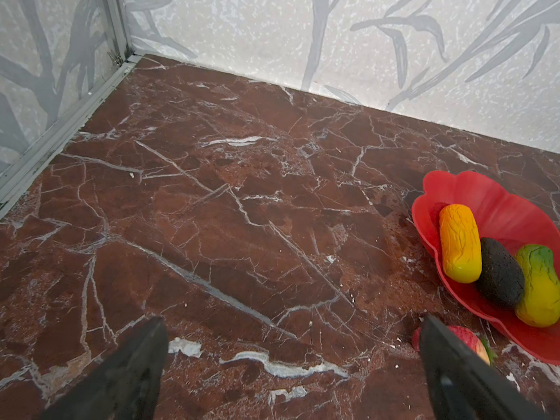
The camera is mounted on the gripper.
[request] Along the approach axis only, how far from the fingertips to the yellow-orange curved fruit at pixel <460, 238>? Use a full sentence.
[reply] The forward offset of the yellow-orange curved fruit at pixel <460, 238> from the gripper's fingertips along the gripper's pointing direction is 227mm.
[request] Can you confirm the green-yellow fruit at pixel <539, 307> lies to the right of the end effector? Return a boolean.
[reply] True
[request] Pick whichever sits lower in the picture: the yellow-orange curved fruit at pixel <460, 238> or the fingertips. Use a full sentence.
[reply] In the picture, the fingertips appear lower than the yellow-orange curved fruit at pixel <460, 238>.
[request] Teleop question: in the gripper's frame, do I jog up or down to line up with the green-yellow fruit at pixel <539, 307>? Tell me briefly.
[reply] Go down.
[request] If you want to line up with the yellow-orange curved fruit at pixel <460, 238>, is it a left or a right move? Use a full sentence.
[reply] Relative to the end effector, the yellow-orange curved fruit at pixel <460, 238> falls on the right.
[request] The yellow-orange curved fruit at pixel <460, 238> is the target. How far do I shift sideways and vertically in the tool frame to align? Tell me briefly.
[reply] Move 230mm to the right and 141mm down.
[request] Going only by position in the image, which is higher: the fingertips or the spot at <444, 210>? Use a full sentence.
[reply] The spot at <444, 210> is higher in the image.
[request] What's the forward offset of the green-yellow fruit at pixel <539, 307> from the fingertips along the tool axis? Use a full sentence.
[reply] In the pointing direction, the distance still to close between the jaws and the green-yellow fruit at pixel <539, 307> is 154mm.
